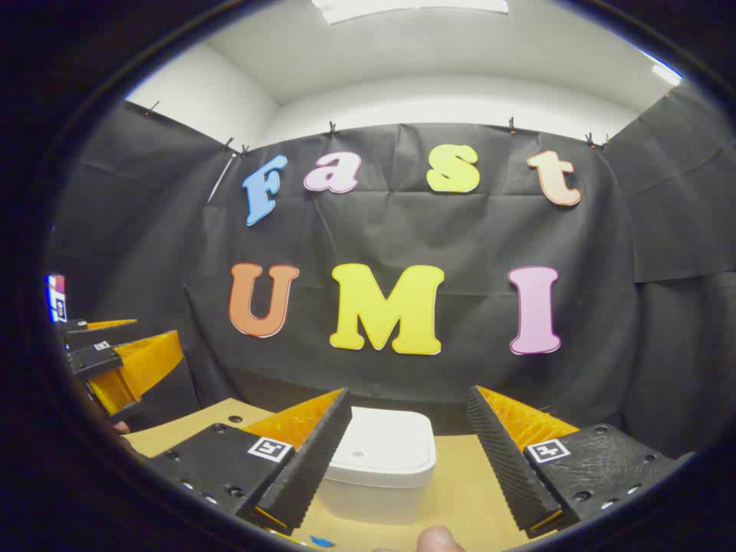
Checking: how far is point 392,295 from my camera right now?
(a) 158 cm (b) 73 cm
(b)
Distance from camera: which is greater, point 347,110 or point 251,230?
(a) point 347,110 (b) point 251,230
(a)
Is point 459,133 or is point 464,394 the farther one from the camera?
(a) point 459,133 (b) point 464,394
(a)
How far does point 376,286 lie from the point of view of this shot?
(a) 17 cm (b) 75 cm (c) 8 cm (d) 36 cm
(b)
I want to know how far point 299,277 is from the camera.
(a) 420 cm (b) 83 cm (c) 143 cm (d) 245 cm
(b)
